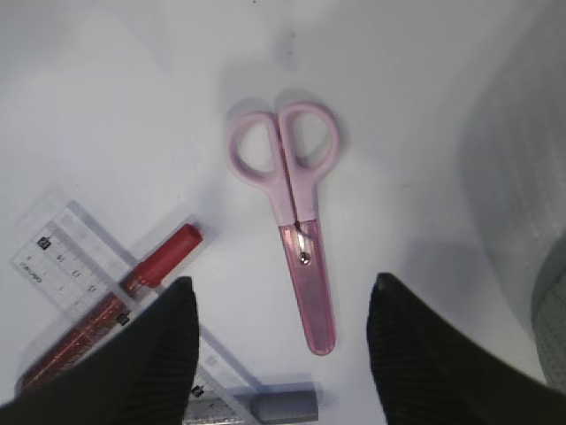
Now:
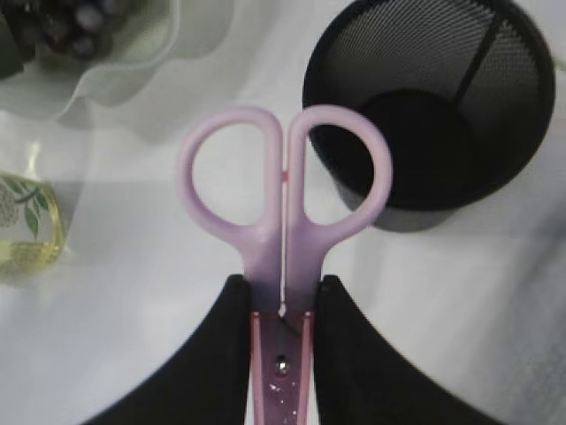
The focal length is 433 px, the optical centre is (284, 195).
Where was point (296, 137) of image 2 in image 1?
moved
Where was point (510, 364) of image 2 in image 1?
[546, 81]
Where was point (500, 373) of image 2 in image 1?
[533, 91]
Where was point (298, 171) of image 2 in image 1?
moved
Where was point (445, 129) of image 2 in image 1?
out of view
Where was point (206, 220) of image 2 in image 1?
moved
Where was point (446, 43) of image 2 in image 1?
out of view
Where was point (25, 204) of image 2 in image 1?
out of view
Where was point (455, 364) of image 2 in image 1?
[484, 81]
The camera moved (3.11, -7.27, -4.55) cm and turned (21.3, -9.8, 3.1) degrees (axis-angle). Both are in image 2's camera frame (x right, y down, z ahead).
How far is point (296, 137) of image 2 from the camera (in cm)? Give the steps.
Match in image 1: it moved, so can't triangulate
Depth by eye ≈ 10.5 cm
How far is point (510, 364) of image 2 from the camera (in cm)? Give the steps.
Match in image 1: (546, 81)
Lens distortion: small
Without the rotation = (546, 81) rotated by (-21.3, 9.8, -3.1) degrees = (645, 224)
Disparity in y = 224 - 364 = -140 px
Pixels from centre = 224 - 195 = 29 px
Depth = (focal length × move down - pixels from centre × move ahead) / disparity = (433 × (-7.27) - 29 × (-4.55)) / (-140) = (-3147.91 - (-131.95)) / (-140) = -3015.96 / (-140) = 21.5 cm
